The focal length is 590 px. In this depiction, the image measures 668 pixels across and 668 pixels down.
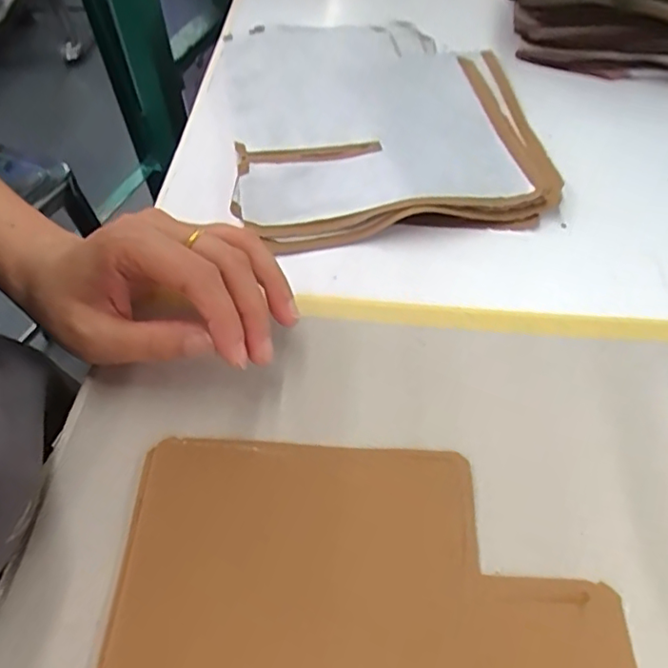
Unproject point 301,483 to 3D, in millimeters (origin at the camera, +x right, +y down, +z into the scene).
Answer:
(-14, 65, 258)

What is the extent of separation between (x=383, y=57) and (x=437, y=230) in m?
0.196

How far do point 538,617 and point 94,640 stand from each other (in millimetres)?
166

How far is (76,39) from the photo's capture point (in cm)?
210.4

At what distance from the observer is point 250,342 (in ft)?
0.862

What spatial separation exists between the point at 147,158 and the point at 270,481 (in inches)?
49.32

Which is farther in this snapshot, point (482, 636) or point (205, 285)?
point (205, 285)

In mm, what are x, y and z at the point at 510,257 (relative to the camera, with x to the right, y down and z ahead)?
(109, -47, 365)

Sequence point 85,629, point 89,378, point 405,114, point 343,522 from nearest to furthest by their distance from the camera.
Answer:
1. point 85,629
2. point 343,522
3. point 89,378
4. point 405,114

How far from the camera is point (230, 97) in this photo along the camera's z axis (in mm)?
445

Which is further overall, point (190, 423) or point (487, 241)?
point (487, 241)

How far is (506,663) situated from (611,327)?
6.91 inches

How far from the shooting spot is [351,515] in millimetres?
251

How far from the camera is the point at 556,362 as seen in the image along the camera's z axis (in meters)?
0.292

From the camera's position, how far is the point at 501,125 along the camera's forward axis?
0.412 meters

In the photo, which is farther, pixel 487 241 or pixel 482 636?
pixel 487 241

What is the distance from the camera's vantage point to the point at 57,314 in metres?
0.271

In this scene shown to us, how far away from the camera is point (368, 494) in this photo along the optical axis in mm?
254

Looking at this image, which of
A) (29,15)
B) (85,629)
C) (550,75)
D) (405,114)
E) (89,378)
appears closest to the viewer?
(85,629)

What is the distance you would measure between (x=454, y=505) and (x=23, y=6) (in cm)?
255.8

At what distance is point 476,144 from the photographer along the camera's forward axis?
38.2 cm

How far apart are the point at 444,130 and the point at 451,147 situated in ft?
0.046

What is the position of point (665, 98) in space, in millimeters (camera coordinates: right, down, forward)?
(250, -178, 446)
